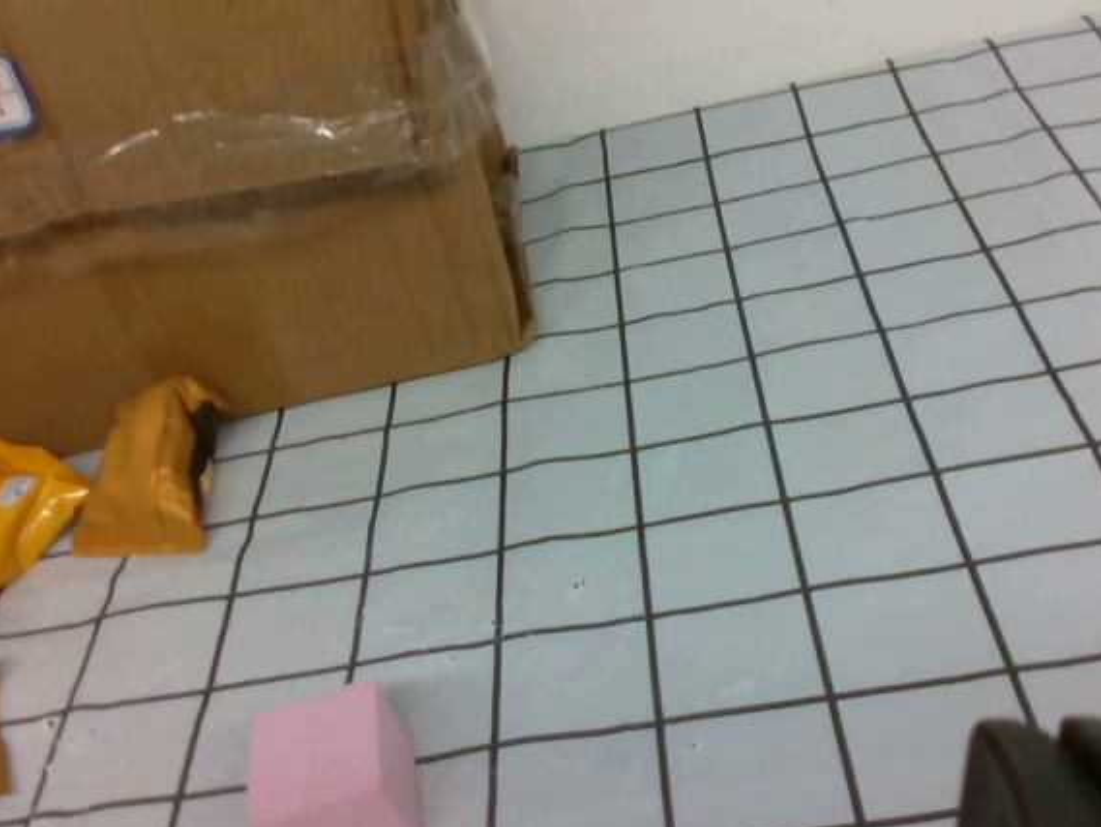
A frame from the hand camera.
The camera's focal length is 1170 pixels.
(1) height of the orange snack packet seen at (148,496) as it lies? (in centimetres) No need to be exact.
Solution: Its top is 5 cm up.
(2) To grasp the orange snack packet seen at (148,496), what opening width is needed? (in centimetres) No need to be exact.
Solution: Roughly 4 cm.
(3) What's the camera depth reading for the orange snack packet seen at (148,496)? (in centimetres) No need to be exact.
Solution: Roughly 43 cm.
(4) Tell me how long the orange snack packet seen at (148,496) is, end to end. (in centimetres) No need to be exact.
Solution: Estimated 7 cm.
